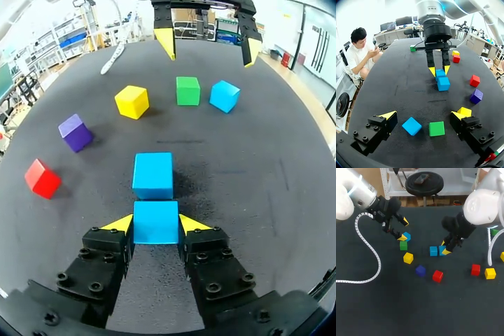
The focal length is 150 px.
### Check whether the surface at (44,97) lies at a greater depth than the blue cube near (155,216).
Yes.

### Check whether the surface at (268,82) lies at a greater depth than the surface at (69,252).
Yes.

### Check whether the surface at (176,50) lies at a greater depth than the surface at (150,115).
Yes.

### Check whether the surface at (246,216) lies at a greater depth than the surface at (218,79).
No.

### How far is the surface at (44,97) located from the blue cube near (155,216)? Tell me briefly.
About 401 millimetres.

